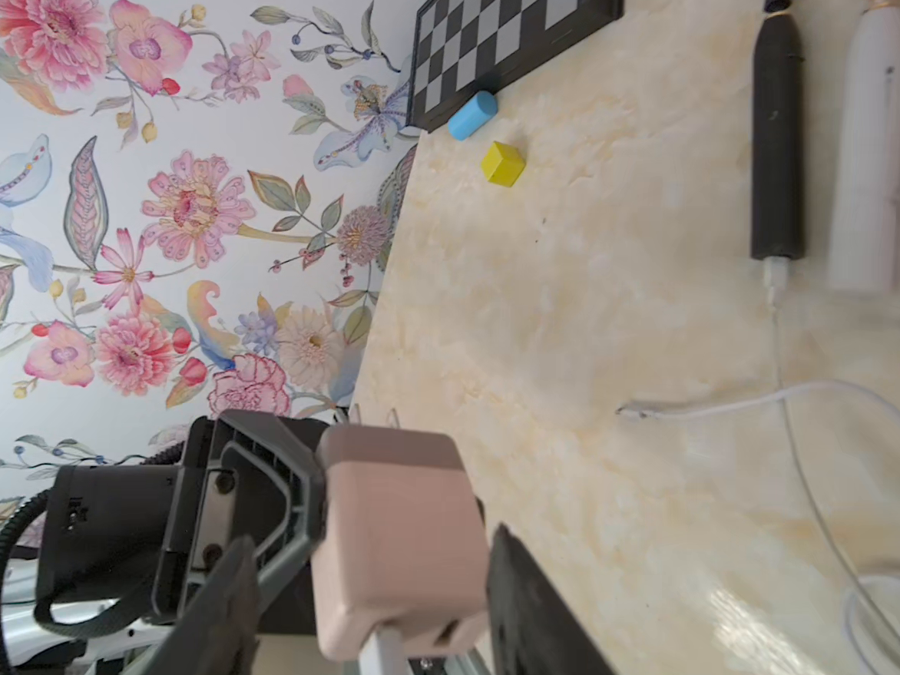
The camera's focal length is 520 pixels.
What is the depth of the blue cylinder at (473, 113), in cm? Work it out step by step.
Physical size ≈ 6.0 cm
Edge pixels: (451, 133), (494, 97)
Size in the image = √((494 − 451)² + (133 − 97)²) = 56 px
Depth = focal length × physical size ÷ size in the image = 520 × 6.0 ÷ 56 = 55.7 cm
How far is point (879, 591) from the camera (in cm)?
24.1
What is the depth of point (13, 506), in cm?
75.7
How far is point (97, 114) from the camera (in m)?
0.66
